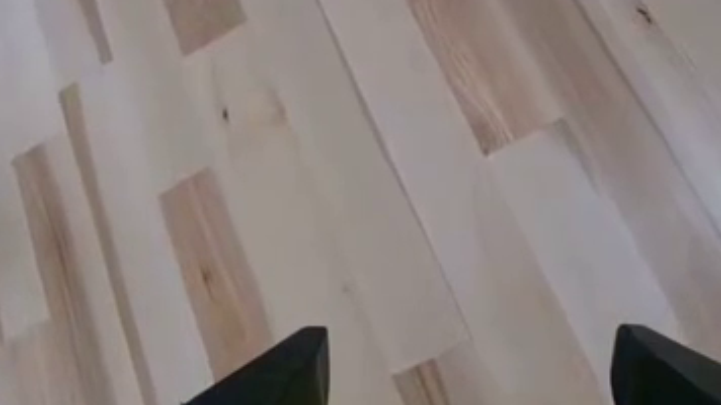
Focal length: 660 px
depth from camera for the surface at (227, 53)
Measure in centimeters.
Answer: Roughly 40.6cm.
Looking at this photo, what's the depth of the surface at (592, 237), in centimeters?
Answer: Close to 30.4cm.
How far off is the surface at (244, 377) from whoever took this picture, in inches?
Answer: About 3.4in from the camera.
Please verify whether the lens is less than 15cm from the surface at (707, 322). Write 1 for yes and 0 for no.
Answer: 0
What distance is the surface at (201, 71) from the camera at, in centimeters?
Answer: That's 40.9cm.
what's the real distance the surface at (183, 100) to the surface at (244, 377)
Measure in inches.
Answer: That's roughly 13.6in.
